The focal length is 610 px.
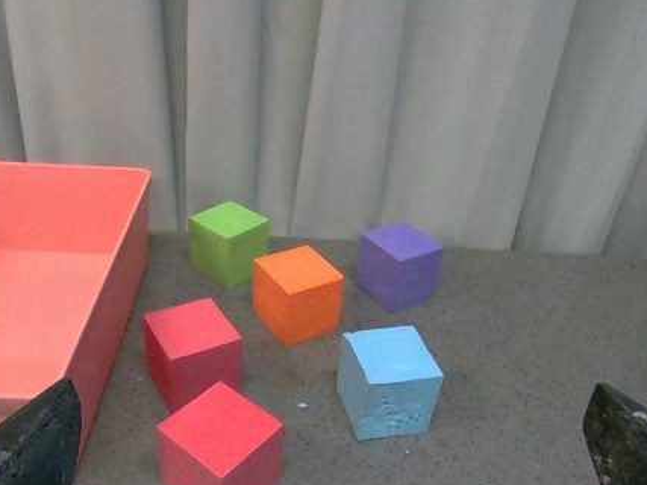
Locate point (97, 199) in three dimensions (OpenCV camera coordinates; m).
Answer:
(-0.234, -0.045, 0.614)

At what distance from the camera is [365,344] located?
464 mm

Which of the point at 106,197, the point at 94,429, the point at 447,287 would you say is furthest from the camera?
the point at 447,287

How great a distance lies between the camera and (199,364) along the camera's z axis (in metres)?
0.443

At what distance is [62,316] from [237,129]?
0.867 ft

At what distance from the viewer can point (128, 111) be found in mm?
640

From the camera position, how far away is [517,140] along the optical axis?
26.79 inches

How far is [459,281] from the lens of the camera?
2.229 ft

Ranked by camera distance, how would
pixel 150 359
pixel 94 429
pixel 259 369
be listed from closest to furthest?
1. pixel 94 429
2. pixel 150 359
3. pixel 259 369

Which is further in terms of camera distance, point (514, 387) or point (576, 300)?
point (576, 300)

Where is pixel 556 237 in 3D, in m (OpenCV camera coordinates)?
(0.279, -0.005, 0.754)

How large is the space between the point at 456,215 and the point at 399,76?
174mm

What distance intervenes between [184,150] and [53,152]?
0.145 metres

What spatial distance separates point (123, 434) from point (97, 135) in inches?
13.95

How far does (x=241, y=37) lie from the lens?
1.982 ft

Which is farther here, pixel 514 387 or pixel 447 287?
pixel 447 287

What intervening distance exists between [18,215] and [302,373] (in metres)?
0.350

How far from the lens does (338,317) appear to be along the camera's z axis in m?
0.567

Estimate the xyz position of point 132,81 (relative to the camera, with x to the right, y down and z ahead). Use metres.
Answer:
(-0.198, -0.166, 0.624)

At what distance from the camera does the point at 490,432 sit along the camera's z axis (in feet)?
1.577

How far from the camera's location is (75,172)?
0.599 metres

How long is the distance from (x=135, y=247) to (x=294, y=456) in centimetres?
25.1
